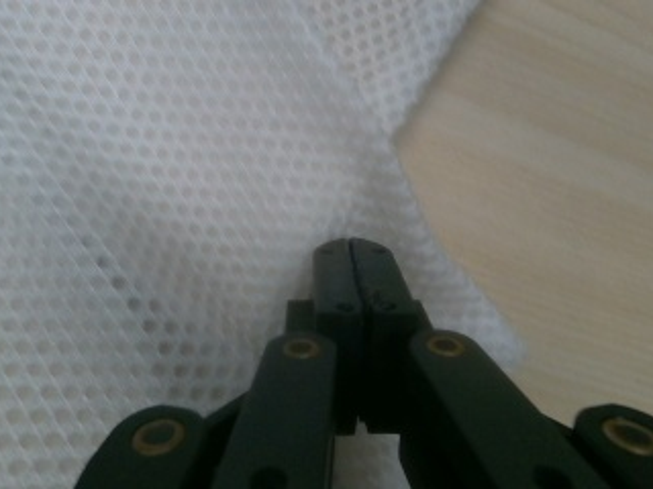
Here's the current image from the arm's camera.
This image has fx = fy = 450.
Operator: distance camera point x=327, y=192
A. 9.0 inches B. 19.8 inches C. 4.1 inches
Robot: C
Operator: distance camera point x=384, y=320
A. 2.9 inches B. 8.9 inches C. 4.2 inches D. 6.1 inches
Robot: A
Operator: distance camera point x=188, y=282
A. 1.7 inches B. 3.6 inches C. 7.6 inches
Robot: B
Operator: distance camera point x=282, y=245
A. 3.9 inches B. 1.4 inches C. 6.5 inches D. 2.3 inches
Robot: A
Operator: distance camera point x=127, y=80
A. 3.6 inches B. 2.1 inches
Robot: A
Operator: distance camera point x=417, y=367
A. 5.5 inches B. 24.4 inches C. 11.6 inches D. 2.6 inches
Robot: D
